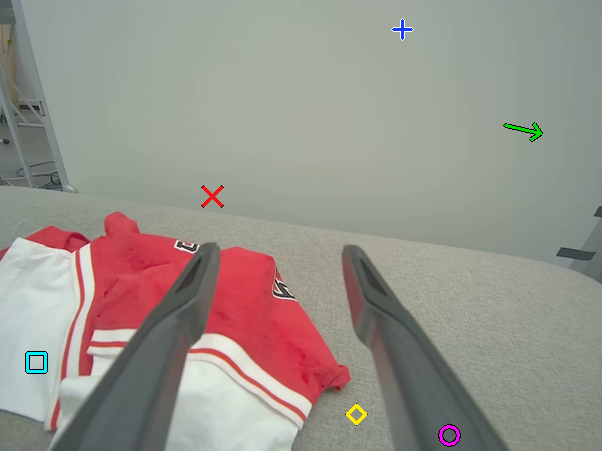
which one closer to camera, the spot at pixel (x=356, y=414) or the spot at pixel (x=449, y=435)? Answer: the spot at pixel (x=449, y=435)
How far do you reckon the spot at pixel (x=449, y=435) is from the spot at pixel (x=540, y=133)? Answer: 25in
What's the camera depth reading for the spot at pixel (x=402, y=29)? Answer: 19in
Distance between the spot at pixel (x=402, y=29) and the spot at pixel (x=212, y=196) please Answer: 19in
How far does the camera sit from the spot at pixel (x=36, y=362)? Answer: 8in
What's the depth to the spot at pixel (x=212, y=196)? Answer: 27in
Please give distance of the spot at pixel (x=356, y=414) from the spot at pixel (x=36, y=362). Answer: 9in
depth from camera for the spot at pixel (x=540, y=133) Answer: 21in
